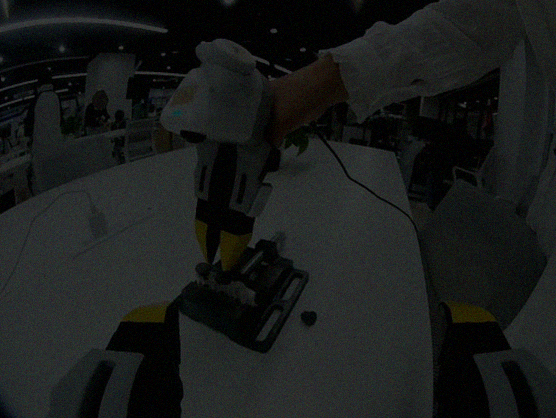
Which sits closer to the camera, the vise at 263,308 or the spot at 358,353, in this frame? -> the spot at 358,353
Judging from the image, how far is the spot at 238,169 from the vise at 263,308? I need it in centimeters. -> approx. 16.8 cm
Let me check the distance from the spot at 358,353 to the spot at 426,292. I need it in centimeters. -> approx. 16.6 cm
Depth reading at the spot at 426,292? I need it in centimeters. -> approx. 29.4 cm
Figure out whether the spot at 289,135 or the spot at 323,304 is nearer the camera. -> the spot at 323,304
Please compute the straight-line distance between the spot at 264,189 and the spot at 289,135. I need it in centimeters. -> approx. 65.6 cm
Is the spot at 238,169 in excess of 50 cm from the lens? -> no
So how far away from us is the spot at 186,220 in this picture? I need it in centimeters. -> approx. 48.2 cm
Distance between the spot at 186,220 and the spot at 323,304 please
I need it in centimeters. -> approx. 33.8 cm
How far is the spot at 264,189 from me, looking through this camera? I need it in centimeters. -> approx. 20.1 cm
